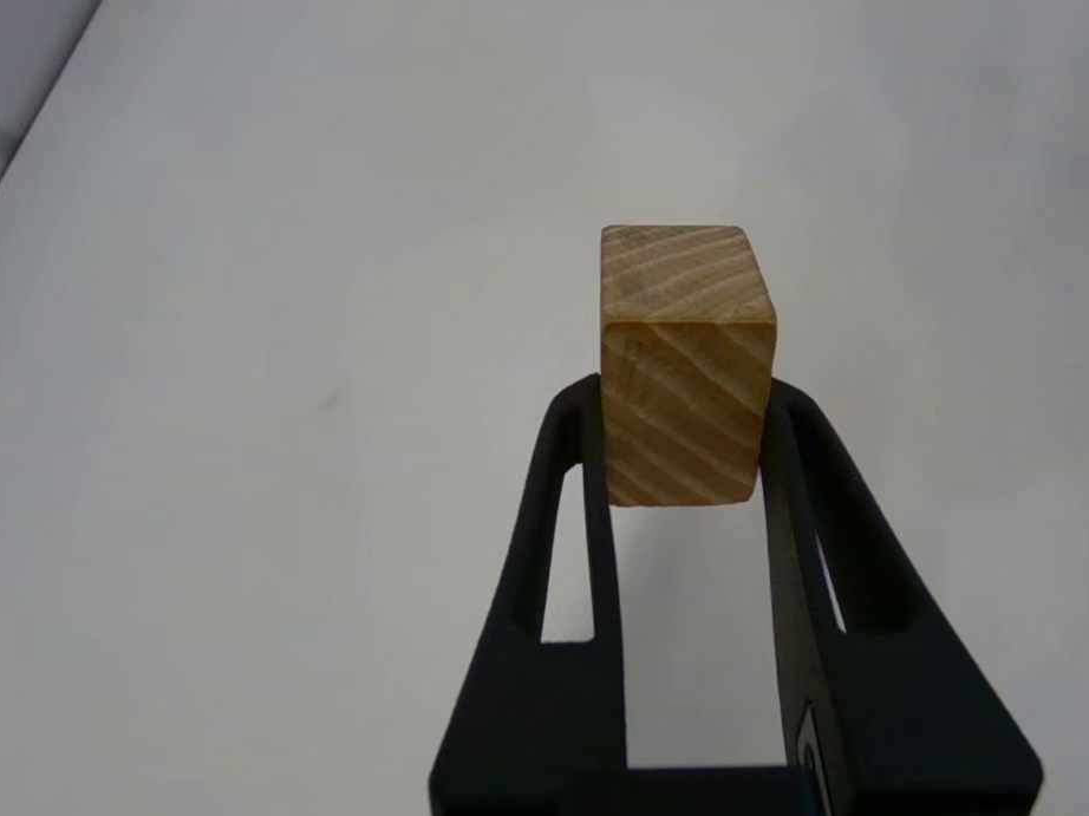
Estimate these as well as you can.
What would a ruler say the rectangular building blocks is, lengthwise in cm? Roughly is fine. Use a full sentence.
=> The maximum extent of the rectangular building blocks is roughly 5 cm.
